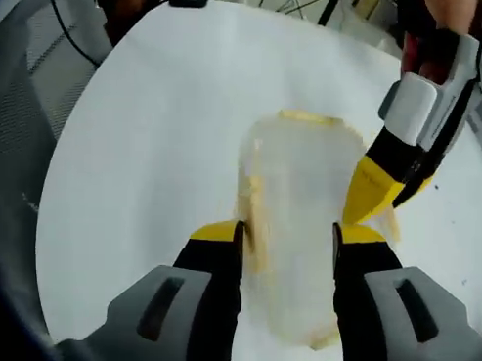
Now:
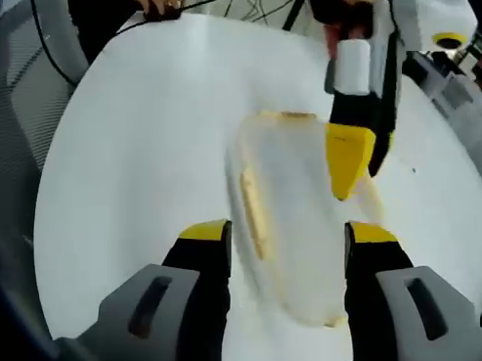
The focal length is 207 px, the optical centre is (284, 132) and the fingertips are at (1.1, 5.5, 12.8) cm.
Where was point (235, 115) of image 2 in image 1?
[256, 114]
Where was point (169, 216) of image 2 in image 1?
[178, 216]
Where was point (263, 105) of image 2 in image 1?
[288, 104]
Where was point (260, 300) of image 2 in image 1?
[251, 314]
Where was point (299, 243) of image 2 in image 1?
[299, 258]
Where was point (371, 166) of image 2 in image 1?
[394, 202]
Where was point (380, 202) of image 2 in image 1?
[398, 229]
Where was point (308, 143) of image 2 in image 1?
[329, 151]
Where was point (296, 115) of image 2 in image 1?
[322, 119]
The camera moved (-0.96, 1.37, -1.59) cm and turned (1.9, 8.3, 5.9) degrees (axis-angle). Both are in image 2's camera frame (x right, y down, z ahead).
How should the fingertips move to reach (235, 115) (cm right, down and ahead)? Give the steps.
Same point in image 1: (256, 114)
Lens distortion: too large to triangulate
Depth ≈ 27.1 cm
Right of the camera ≈ -6.6 cm
Down from the camera ≈ -2.2 cm
From the fingertips = (right, down, depth) − fingertips = (-6.6, -2.2, 27.1) − (1.1, 5.5, 12.8) = (-7.7, -7.7, 14.3) cm
Would closing now pinch that exact spot? no
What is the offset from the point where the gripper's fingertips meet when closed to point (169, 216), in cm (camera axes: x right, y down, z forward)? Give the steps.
Same point in image 1: (178, 216)
Lens distortion: too large to triangulate
Depth ≈ 15.7 cm
Right of the camera ≈ -10.5 cm
Down from the camera ≈ 7.7 cm
From the fingertips = (right, down, depth) − fingertips = (-10.5, 7.7, 15.7) − (1.1, 5.5, 12.8) = (-11.6, 2.2, 2.9) cm
Would closing now pinch that exact spot? no
